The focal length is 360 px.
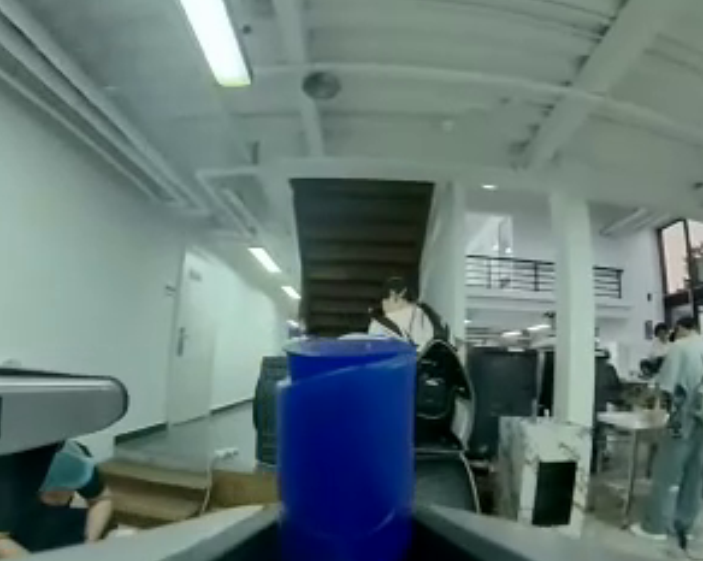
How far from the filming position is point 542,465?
1.92m

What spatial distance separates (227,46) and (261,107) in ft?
3.42

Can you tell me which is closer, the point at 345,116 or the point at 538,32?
the point at 538,32

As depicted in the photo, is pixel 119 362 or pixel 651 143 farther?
pixel 119 362

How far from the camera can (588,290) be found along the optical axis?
8.496ft

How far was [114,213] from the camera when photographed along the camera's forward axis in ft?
9.38

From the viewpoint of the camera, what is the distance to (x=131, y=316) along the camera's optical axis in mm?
3119

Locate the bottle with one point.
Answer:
[345,547]

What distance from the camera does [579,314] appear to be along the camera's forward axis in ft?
8.36

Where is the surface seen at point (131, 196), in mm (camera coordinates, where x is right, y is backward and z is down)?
(-2017, -3058, -817)

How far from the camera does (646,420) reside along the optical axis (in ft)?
7.16

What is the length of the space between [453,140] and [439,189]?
65.7cm

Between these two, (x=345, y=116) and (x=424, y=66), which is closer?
(x=424, y=66)

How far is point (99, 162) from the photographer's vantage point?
2.63 metres

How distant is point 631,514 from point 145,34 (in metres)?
4.68

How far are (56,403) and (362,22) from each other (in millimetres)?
2293

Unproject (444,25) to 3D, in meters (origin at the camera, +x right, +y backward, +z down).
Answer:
(0.512, -1.827, -1.431)

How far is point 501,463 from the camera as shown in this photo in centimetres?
222.1
